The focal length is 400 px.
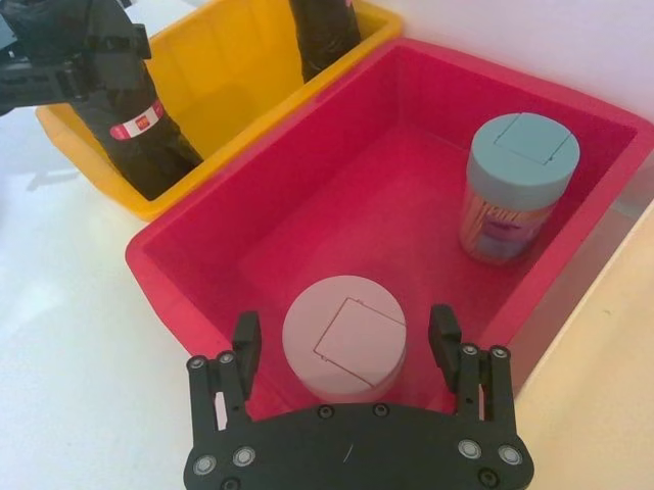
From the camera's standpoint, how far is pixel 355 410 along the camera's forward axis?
11.6 cm

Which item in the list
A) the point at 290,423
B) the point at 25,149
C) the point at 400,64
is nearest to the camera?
the point at 290,423

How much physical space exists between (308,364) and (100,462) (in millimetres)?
168

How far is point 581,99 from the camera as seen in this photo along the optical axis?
0.746ft

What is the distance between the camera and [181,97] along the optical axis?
1.235 ft

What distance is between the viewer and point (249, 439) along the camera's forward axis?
0.356ft

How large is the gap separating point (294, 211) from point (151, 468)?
184mm

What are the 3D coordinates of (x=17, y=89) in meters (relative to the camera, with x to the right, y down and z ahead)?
(-0.149, -0.075, 0.190)

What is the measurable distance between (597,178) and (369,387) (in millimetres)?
188

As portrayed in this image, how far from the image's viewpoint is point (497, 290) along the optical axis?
0.792 ft

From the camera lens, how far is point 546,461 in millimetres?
195

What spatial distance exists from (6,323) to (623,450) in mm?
399

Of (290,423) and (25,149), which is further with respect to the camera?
(25,149)

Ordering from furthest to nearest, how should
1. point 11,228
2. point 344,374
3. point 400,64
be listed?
point 11,228 > point 400,64 > point 344,374

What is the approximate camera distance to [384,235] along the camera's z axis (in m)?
0.278

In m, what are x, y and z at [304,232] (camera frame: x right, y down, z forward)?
(-0.018, -0.009, 0.290)

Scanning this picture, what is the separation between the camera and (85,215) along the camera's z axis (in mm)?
334

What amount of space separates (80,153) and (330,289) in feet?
0.670

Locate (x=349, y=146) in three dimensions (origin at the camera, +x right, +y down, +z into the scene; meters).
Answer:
(0.016, -0.075, 0.305)

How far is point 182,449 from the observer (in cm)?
23.0

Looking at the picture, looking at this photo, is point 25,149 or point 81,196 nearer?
point 81,196

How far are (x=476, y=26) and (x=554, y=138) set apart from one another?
12.7 cm

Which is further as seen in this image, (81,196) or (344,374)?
(81,196)
